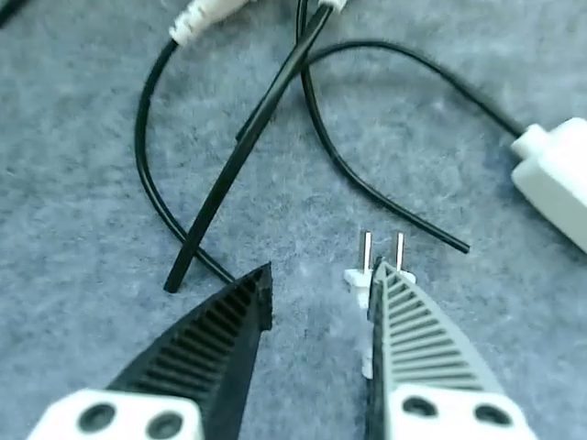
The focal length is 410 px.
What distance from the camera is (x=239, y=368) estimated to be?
0.101m

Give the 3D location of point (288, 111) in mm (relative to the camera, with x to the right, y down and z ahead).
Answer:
(-2, -42, 161)

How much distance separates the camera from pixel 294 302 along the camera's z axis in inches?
6.07

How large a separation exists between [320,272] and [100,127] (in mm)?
103

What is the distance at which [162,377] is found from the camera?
0.084 meters

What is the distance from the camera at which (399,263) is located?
153mm

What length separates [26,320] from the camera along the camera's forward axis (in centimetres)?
15.8

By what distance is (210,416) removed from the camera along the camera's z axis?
78mm

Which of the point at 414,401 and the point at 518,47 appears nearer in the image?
the point at 414,401

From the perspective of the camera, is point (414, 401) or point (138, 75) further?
point (138, 75)

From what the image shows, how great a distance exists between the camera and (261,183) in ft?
0.521

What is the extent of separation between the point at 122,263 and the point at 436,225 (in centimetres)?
11.9

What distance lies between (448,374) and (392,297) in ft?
0.092

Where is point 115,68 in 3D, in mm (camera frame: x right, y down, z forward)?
(-71, -60, 166)

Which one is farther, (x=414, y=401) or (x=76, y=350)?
(x=76, y=350)

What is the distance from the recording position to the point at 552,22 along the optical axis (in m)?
0.159

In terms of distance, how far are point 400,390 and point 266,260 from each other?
9.0 cm

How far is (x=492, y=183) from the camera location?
154 millimetres

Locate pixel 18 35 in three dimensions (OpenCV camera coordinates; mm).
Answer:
(-113, -76, 170)

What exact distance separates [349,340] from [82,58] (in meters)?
0.153

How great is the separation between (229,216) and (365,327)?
6.6cm
